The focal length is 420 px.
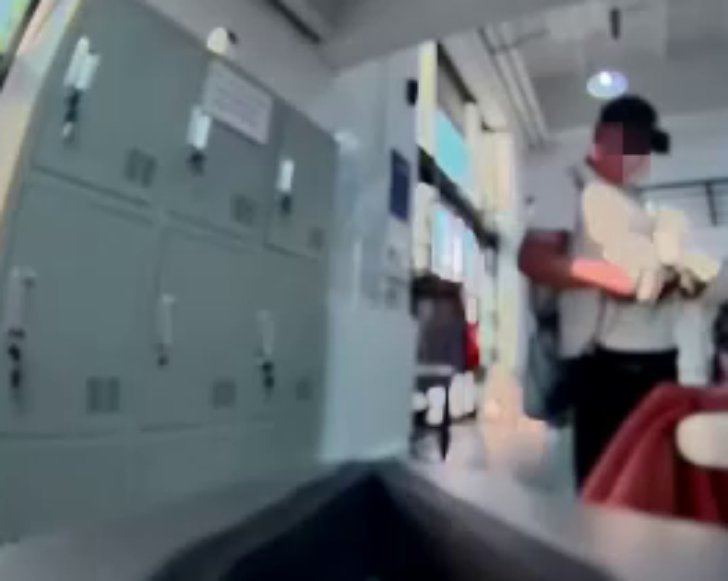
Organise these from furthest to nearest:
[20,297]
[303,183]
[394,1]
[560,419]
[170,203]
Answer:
[394,1] > [560,419] > [303,183] > [170,203] > [20,297]

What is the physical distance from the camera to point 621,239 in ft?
3.907

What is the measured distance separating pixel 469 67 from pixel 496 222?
2447 mm

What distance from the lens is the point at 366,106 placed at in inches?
96.89

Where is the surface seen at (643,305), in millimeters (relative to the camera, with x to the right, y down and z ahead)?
(883, 60, 1179)

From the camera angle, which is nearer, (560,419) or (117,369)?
(117,369)

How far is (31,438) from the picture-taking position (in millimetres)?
581

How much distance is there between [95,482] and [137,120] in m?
0.716

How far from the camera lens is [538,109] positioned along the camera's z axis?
250.72 inches

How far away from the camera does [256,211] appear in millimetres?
1055

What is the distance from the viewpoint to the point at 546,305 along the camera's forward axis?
1.467 m

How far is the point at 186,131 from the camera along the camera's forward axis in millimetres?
863

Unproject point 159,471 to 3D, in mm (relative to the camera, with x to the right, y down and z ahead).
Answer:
(-423, 383, 792)

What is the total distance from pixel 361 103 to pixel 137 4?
1.834 metres

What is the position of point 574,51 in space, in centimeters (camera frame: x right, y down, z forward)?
(314.5, -352.4, 522.2)

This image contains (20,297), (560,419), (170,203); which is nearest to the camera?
(20,297)

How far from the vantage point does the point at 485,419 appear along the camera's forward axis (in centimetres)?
480.7

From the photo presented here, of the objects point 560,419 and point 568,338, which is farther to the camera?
point 560,419

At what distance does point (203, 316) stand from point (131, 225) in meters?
0.259

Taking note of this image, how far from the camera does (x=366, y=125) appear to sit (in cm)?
245.6

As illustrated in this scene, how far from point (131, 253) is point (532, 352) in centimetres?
136.7

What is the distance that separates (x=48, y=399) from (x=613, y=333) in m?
1.448

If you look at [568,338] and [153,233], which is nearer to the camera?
[153,233]
